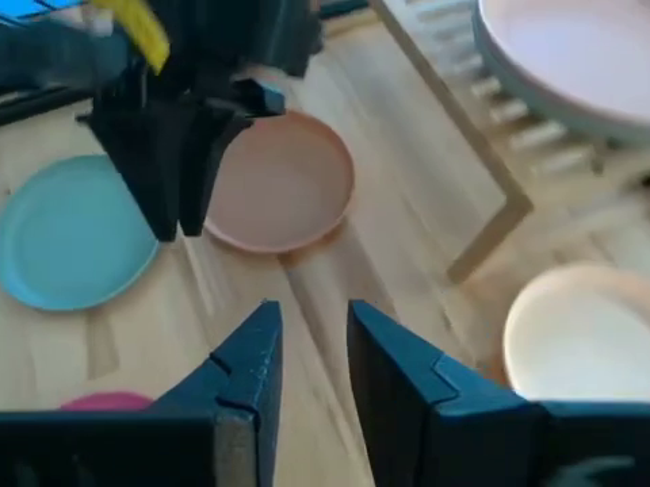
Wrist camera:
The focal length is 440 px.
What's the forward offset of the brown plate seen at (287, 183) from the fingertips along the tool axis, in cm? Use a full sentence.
Along the gripper's pointing direction, the brown plate seen at (287, 183) lies ahead of the fingertips by 40.2 centimeters.
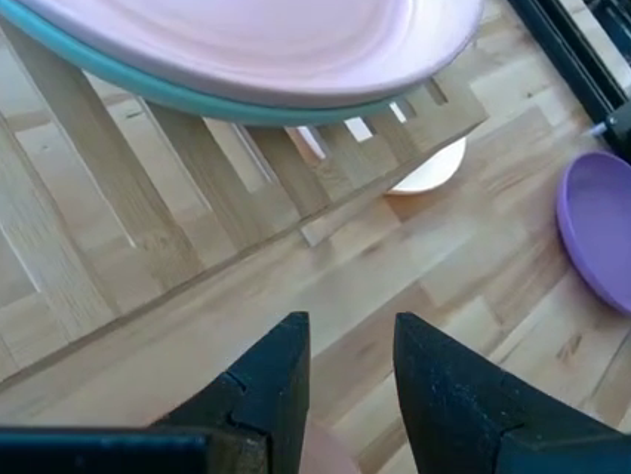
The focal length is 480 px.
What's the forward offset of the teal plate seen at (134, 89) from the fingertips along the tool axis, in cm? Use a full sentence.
Along the gripper's pointing direction, the teal plate seen at (134, 89) lies ahead of the fingertips by 4.2 centimeters.
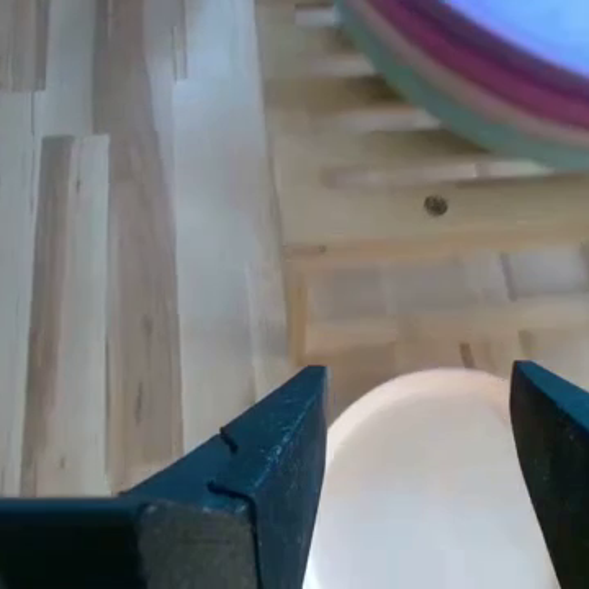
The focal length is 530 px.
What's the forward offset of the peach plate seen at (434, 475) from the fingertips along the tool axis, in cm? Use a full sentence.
Along the gripper's pointing direction, the peach plate seen at (434, 475) lies ahead of the fingertips by 17.0 centimeters.
